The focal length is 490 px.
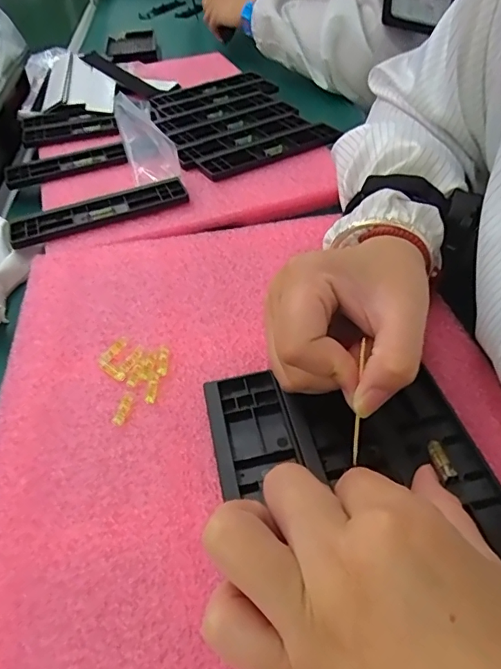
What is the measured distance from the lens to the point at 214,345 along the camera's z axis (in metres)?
0.324

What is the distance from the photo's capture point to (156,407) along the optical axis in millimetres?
289

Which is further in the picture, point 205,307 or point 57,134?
point 57,134

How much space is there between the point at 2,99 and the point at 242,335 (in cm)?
49.6

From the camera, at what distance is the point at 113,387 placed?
30.3 cm

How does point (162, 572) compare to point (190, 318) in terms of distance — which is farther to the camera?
point (190, 318)

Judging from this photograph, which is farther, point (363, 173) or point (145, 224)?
point (145, 224)

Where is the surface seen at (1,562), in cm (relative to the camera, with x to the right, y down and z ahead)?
(-11.7, 10.7, 23.0)

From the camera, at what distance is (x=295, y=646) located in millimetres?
145

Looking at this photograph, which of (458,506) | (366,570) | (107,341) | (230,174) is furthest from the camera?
(230,174)

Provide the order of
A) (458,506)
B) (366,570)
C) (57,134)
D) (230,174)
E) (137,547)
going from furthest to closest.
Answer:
(57,134) → (230,174) → (137,547) → (458,506) → (366,570)

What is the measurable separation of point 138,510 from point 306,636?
125mm

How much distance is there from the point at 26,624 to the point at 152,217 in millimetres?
330

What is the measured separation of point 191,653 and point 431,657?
0.356 ft

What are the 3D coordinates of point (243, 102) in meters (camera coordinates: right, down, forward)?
(-0.008, -0.290, 0.615)

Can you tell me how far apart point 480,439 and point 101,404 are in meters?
0.213

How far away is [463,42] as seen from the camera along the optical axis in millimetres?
320

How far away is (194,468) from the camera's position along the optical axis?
25.9 cm

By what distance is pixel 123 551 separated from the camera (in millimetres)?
230

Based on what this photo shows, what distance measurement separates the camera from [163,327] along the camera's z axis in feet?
1.108

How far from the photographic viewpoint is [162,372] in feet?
1.005

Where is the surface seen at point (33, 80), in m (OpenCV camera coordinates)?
(-0.328, -0.385, 0.743)

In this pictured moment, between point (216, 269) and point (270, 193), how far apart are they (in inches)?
4.80
